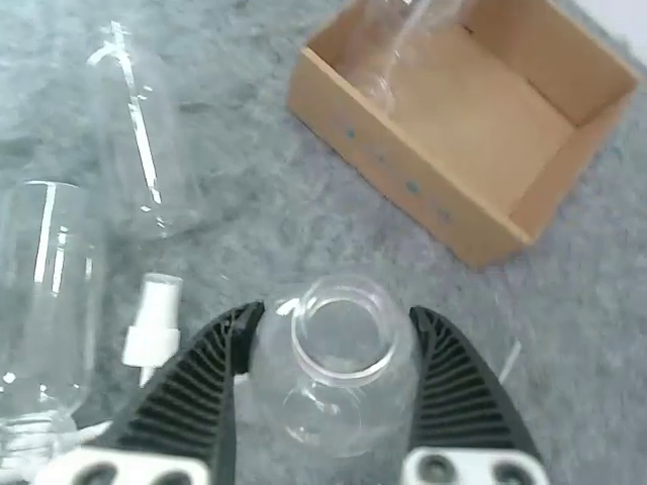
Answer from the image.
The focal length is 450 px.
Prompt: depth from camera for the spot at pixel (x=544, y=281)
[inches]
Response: 11.9 inches.

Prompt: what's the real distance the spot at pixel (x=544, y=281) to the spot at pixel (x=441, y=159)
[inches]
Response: 4.2 inches.

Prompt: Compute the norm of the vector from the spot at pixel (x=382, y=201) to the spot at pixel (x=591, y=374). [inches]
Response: 6.7 inches.

